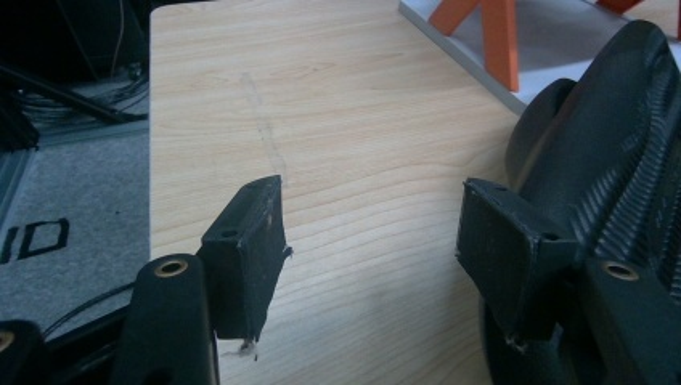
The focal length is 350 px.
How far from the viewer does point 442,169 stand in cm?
23.7

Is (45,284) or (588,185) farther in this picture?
(45,284)

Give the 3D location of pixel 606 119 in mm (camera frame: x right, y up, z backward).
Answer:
(120, 33, -156)

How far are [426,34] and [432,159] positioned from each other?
20.2 cm

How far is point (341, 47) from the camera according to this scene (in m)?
0.36

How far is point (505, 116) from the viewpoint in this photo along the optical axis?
28.2cm

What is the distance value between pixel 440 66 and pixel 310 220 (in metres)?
0.22

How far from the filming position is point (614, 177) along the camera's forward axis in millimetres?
143

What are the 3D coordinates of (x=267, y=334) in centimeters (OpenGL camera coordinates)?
(-3.4, -6.5, -16.0)

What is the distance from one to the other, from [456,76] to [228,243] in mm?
306

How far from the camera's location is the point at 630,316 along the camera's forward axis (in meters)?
0.06

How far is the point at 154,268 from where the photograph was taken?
6.9 centimetres

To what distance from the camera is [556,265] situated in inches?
2.82

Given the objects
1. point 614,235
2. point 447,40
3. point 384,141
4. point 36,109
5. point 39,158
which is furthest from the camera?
point 36,109

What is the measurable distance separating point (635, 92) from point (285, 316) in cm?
19.8

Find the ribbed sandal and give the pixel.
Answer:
(611, 153)

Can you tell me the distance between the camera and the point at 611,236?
0.12 metres
